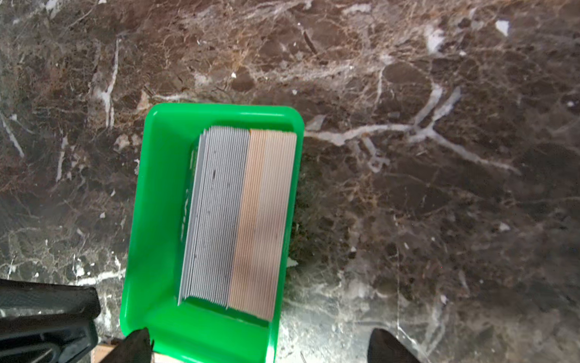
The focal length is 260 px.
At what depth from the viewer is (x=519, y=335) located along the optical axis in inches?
5.43

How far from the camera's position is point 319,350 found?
0.500 ft

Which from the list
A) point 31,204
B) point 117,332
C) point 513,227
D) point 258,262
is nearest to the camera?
point 258,262

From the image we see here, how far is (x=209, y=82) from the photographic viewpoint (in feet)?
0.606

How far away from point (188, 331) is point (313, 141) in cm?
13.3

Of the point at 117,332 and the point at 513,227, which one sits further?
the point at 117,332

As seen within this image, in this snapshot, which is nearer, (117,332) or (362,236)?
(362,236)

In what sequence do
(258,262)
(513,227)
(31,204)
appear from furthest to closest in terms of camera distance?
(31,204)
(513,227)
(258,262)

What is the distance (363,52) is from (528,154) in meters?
0.097

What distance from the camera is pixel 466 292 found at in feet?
0.471

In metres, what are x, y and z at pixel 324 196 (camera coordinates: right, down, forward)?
(0.020, 0.009, 0.162)

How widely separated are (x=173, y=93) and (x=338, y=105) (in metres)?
0.123

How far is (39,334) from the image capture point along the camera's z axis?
8.6 centimetres

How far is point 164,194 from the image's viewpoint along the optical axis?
0.490 ft

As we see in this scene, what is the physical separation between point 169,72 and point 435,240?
20.8cm

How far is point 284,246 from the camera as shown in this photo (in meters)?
0.120

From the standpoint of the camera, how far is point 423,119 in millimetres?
156

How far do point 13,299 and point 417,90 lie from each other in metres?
0.225

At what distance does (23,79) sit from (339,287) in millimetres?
339

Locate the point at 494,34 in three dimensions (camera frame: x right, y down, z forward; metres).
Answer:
(0.104, -0.071, 0.153)

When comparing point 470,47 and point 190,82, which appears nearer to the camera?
point 470,47

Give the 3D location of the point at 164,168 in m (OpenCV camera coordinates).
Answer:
(-0.077, -0.007, 0.148)

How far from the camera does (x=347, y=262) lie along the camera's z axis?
15.5cm
